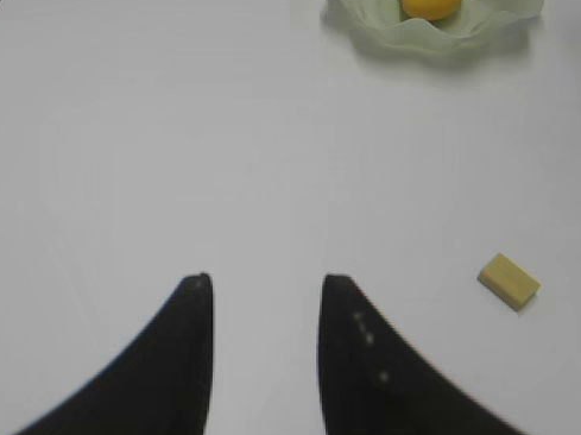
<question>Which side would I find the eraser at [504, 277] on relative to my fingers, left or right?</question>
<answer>right</answer>
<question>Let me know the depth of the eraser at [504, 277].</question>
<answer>0.382 meters</answer>
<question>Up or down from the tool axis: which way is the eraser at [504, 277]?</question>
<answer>down</answer>
